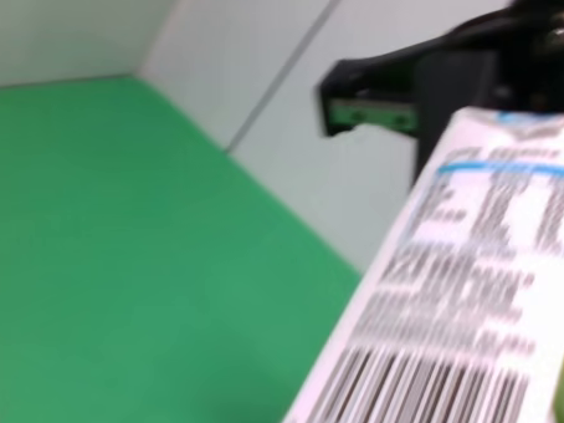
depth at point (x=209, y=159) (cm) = 78
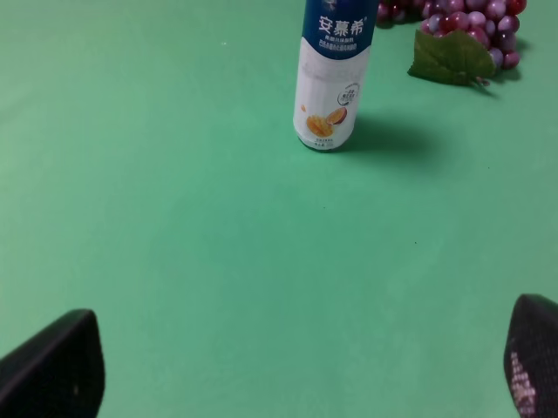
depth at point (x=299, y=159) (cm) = 40
